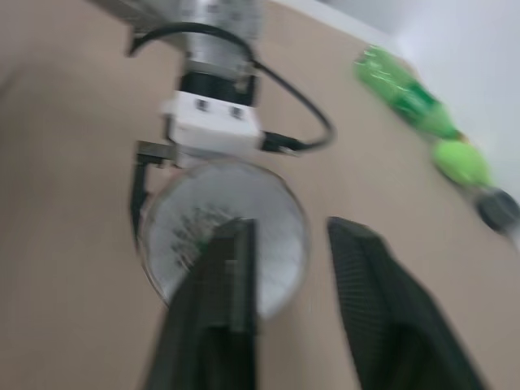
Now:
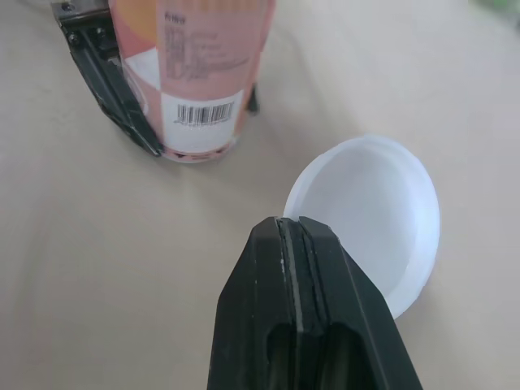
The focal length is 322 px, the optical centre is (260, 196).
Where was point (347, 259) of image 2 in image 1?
on the gripper
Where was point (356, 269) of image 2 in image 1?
on the gripper
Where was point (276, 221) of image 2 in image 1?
on the gripper
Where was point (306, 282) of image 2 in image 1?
on the gripper
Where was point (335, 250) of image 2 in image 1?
on the gripper
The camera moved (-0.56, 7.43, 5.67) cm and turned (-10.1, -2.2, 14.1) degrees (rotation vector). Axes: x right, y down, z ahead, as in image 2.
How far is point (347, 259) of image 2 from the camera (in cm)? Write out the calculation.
Same point in image 1: it moves with the camera, so can't triangulate
Estimated depth ≈ 7.2 cm
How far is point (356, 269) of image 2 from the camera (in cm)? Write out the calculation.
Same point in image 1: it moves with the camera, so can't triangulate
Estimated depth ≈ 7.0 cm
